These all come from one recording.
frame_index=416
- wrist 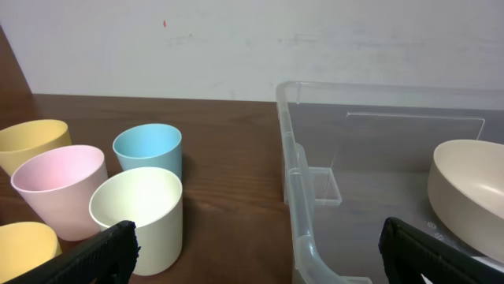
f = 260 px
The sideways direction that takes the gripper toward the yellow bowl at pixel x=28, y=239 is left.
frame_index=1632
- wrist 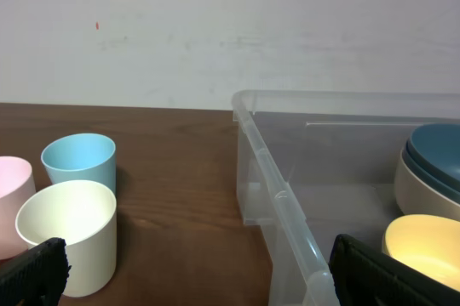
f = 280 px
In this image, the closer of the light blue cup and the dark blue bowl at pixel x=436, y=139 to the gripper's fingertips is the light blue cup.
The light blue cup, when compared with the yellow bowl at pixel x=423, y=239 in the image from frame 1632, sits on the left.
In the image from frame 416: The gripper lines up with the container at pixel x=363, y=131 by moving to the right.
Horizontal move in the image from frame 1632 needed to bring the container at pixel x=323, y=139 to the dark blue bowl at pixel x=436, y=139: right.
